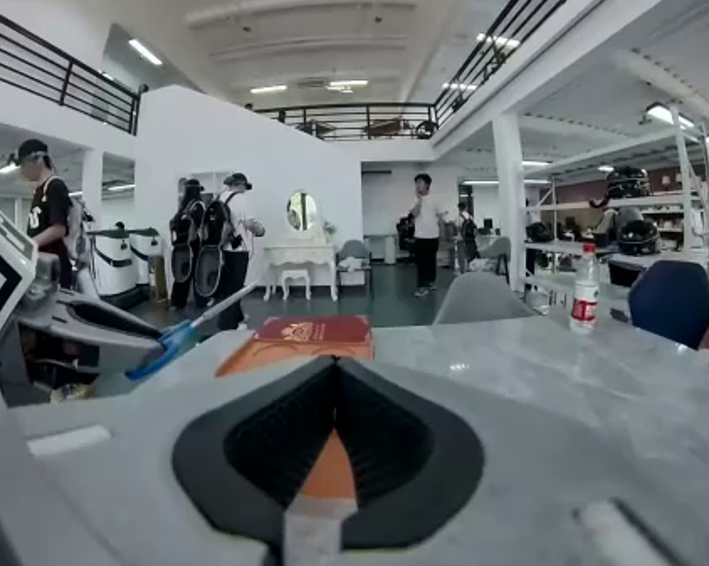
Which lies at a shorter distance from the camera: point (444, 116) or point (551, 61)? point (551, 61)
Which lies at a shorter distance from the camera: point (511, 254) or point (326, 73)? point (511, 254)
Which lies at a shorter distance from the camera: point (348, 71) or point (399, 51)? point (399, 51)
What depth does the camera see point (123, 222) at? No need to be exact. approximately 4.6 m
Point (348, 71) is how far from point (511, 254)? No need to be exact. approximately 6.9 m
